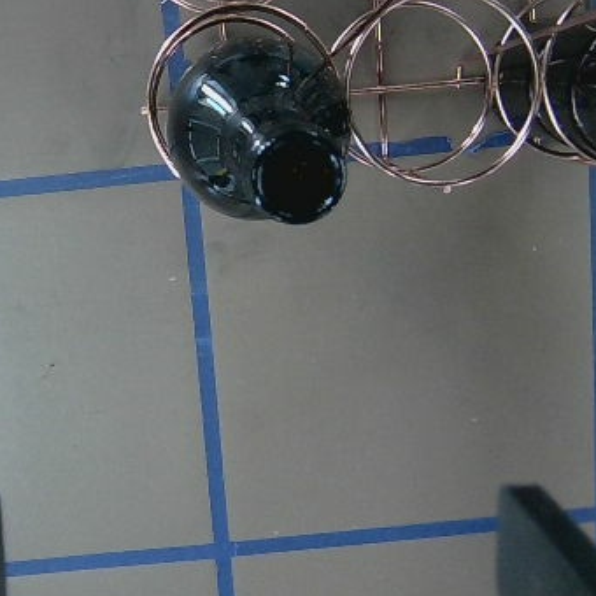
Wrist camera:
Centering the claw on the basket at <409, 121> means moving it 4.6 inches right and 3.1 inches up.
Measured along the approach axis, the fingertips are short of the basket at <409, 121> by 12.3 inches.
